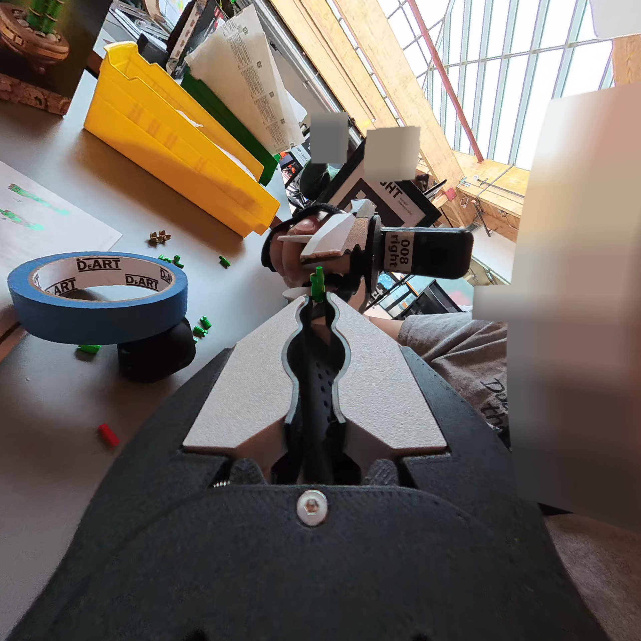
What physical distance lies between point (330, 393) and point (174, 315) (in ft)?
0.74

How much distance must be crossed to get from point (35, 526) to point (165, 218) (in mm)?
353

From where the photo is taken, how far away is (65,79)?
12.45 inches

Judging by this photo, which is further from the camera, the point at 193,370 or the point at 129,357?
the point at 193,370

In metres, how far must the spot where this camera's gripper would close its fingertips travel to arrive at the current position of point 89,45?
0.43

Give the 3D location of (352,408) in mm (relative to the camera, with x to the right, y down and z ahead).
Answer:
(9, 24, 74)

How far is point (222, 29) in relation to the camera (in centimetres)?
58.2

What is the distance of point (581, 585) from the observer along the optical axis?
0.780 ft

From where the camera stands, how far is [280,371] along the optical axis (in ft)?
0.28

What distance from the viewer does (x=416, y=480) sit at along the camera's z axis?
0.06 metres

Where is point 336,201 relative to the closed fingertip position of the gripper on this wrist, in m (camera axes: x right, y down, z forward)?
(0.040, -0.284, 0.519)

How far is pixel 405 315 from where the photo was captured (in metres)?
2.16

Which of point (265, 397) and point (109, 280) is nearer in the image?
point (265, 397)

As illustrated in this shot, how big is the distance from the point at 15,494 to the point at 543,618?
0.20 meters

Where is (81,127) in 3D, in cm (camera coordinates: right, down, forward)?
(-32.3, -26.1, 36.3)

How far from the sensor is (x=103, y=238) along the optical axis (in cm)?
26.6

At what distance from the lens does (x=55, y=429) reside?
150mm

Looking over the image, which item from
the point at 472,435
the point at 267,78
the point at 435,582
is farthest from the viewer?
the point at 267,78

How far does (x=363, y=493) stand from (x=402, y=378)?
0.126ft

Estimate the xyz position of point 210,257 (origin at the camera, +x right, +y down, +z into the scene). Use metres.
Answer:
(-0.162, -0.093, 0.395)

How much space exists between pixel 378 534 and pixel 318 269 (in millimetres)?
110

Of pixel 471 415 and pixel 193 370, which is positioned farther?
pixel 193 370

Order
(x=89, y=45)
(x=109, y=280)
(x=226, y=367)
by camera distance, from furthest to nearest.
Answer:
1. (x=89, y=45)
2. (x=109, y=280)
3. (x=226, y=367)

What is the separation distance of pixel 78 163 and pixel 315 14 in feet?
23.41

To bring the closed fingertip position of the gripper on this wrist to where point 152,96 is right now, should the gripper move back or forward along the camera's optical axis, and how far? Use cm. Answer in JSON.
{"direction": "forward", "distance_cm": 20.0}

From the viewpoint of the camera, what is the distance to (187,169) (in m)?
0.42

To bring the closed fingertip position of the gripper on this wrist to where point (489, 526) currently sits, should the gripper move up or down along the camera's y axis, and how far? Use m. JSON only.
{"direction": "down", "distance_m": 0.053}
